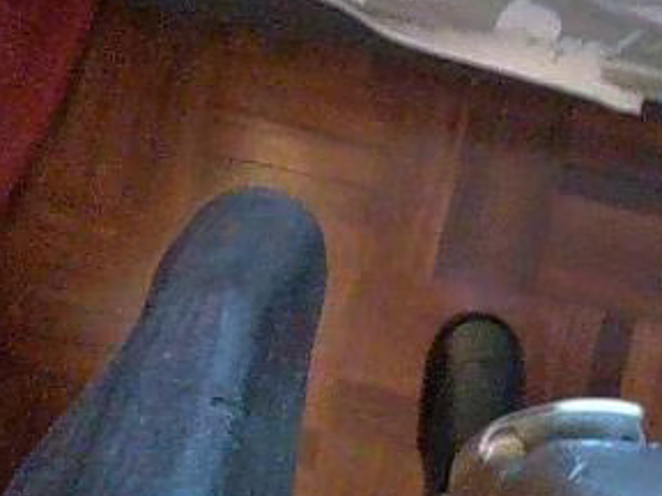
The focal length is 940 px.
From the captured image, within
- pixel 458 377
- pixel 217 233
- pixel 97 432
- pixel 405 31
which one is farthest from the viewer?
pixel 458 377

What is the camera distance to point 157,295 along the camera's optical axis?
0.265 ft

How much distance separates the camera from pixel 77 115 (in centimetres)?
67.7

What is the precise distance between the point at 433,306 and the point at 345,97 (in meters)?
0.163

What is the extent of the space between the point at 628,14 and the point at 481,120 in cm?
27.9

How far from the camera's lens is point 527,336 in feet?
2.189

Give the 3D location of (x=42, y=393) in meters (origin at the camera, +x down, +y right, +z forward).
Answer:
(0.104, -0.205, 0.700)

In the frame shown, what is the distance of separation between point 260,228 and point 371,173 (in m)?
0.577

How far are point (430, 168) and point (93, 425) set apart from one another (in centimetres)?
60.6

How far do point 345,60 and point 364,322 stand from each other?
7.42 inches

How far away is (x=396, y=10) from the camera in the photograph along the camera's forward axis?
1.374 ft

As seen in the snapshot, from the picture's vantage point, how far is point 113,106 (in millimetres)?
674

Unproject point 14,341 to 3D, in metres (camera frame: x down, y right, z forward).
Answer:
(0.066, -0.224, 0.697)

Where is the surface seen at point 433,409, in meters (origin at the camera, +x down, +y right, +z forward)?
(0.112, 0.072, 0.648)

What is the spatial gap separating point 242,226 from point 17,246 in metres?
0.633

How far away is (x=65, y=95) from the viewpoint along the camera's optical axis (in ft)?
2.201

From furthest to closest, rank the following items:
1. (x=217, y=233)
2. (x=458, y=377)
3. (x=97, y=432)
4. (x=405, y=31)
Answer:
1. (x=458, y=377)
2. (x=405, y=31)
3. (x=217, y=233)
4. (x=97, y=432)

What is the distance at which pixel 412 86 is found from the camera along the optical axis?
656mm

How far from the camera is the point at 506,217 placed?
2.164 feet

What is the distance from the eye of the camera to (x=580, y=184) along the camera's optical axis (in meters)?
0.653

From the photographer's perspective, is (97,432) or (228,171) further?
(228,171)

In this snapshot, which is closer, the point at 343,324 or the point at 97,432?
the point at 97,432

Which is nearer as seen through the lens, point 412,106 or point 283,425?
point 283,425
